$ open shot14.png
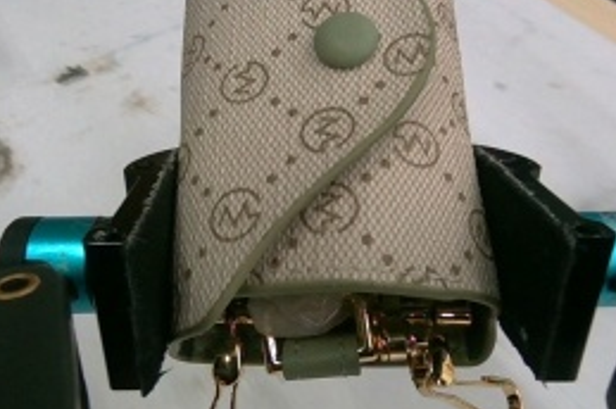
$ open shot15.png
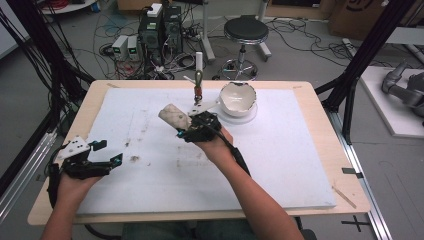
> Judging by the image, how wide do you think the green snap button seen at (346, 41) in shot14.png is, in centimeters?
1 centimeter
